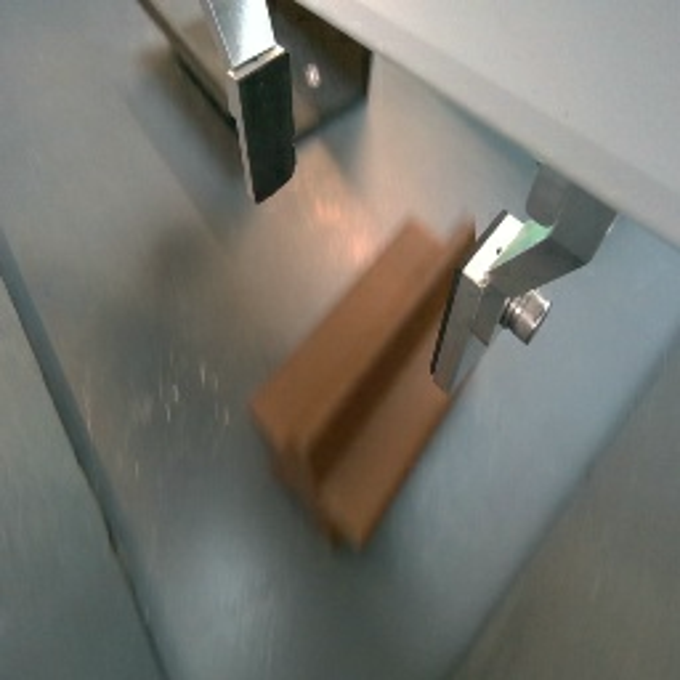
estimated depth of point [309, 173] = 24.6 centimeters
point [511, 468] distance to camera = 17.7 centimeters
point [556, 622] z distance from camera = 13.3 centimeters
